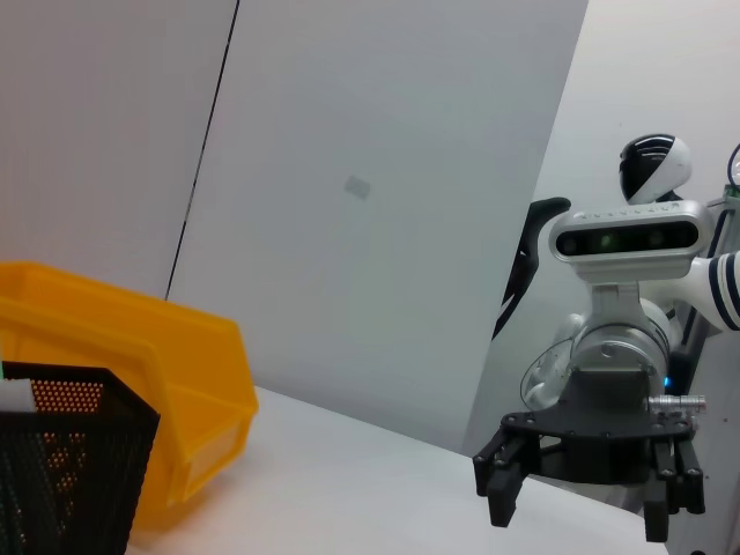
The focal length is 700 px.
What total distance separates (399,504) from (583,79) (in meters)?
2.143

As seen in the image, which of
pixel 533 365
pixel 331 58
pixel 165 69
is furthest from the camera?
pixel 533 365

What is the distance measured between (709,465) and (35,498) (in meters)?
2.043

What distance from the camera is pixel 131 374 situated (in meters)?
0.422

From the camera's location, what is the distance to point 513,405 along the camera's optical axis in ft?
7.963

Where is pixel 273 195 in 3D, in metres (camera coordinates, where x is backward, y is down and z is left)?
(-0.871, -0.105, 0.110)

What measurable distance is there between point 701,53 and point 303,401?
2.163 metres

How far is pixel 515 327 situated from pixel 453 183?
167.2cm

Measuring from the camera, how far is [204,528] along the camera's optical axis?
47.1cm

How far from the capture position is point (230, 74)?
2.856 ft

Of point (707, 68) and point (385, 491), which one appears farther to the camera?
point (707, 68)

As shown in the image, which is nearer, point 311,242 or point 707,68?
point 311,242

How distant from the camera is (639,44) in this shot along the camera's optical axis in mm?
2404

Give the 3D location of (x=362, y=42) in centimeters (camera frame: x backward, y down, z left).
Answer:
(-84.8, -28.6, 0.0)

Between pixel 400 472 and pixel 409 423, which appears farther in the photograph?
pixel 409 423

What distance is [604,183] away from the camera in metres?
2.425

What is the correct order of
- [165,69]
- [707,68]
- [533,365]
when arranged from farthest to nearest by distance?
[707,68] → [533,365] → [165,69]

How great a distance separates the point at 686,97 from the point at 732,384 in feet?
3.311

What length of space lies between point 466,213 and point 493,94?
142 millimetres

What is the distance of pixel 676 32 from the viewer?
7.845ft

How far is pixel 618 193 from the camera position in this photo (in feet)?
7.943

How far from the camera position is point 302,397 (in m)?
0.873

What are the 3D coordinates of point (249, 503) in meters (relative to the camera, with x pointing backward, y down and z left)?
(-0.527, 0.166, 0.084)
